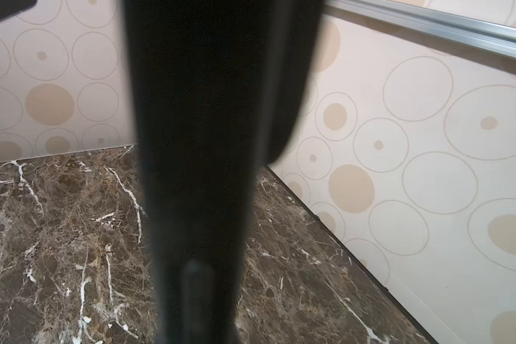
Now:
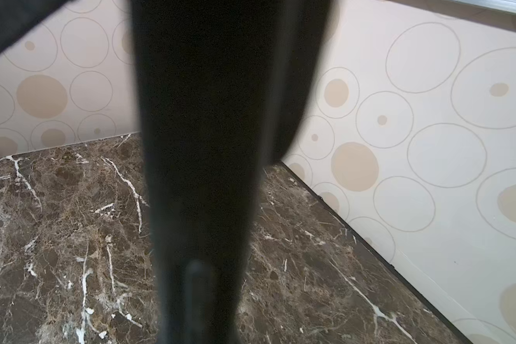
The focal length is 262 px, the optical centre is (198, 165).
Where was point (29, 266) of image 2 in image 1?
[29, 272]
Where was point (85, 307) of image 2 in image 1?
[83, 315]
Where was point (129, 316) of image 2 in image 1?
[125, 327]
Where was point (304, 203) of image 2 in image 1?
[301, 222]
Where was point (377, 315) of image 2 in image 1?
[371, 338]
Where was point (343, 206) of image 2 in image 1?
[339, 226]
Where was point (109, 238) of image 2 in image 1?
[108, 247]
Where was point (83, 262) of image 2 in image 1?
[82, 270]
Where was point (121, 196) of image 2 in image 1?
[122, 206]
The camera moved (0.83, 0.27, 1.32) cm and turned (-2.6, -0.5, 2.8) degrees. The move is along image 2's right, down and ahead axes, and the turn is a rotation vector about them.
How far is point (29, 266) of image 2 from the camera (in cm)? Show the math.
In image 1: (29, 272)
Lens distortion: small, but non-square pixels can throw off triangulation
Estimated depth ≈ 42.3 cm
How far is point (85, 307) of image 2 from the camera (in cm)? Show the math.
In image 1: (83, 315)
Lens distortion: small, but non-square pixels can throw off triangulation
Estimated depth ≈ 38.8 cm
